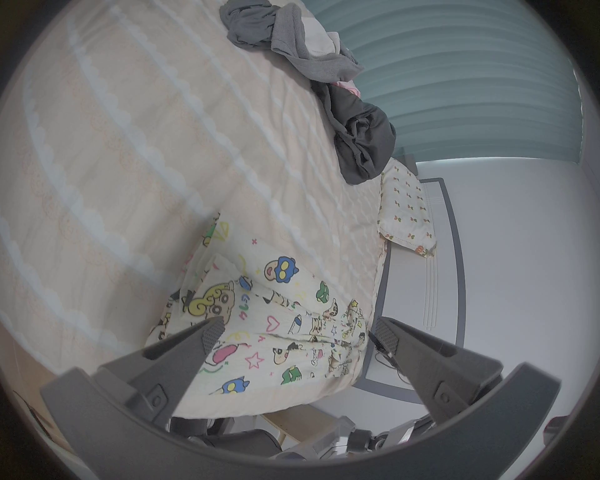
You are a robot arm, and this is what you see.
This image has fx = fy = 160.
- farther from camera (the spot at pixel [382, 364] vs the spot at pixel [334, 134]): The spot at pixel [382, 364]
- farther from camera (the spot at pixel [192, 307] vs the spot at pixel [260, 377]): The spot at pixel [260, 377]
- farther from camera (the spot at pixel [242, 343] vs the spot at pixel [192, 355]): The spot at pixel [242, 343]
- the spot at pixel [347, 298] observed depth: 42.7 cm
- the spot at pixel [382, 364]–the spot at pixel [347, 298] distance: 51.2 cm
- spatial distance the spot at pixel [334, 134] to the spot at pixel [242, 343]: 52.1 cm
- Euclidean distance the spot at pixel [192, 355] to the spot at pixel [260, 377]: 19.0 cm
